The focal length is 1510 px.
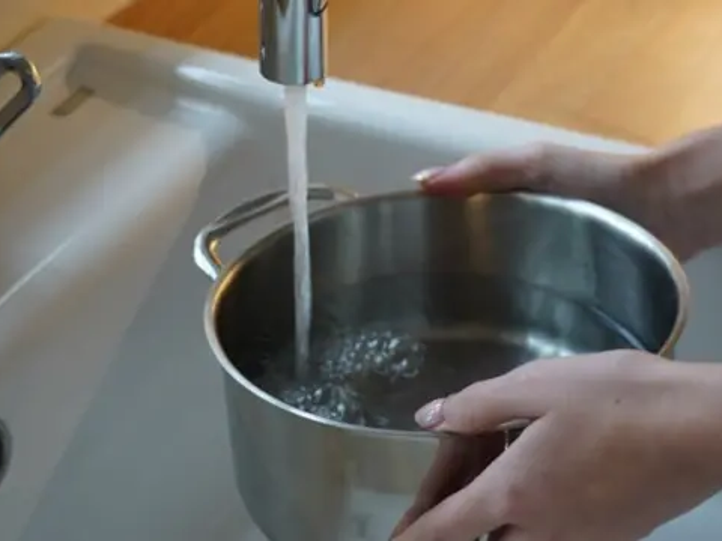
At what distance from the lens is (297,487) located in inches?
22.9

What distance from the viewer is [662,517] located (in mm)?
557

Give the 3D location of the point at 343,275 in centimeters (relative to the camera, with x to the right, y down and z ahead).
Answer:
(-1, 0, 71)

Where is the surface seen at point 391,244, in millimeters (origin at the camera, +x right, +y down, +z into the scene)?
(15, -12, 710)

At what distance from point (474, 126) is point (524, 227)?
14 cm

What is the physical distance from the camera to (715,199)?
0.74 meters

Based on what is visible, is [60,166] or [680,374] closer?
[680,374]

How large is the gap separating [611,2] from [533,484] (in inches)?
21.7

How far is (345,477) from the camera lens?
0.56 m

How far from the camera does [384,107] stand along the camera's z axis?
2.75ft

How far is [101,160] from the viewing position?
0.81m

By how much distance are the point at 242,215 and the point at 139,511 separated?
0.67ft

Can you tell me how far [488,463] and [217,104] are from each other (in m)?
0.35

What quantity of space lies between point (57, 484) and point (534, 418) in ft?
0.97

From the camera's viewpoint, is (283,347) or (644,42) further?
(644,42)

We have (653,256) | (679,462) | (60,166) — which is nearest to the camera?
(679,462)

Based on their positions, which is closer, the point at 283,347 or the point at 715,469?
the point at 715,469

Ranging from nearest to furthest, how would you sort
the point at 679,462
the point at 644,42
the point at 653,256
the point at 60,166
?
the point at 679,462 → the point at 653,256 → the point at 60,166 → the point at 644,42

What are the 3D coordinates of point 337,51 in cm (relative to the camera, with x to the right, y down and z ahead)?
(-1, -14, 94)

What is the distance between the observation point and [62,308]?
2.38 ft

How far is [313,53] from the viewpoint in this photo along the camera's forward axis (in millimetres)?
586

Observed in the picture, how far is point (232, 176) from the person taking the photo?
33.7 inches

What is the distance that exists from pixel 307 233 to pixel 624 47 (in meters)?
0.36
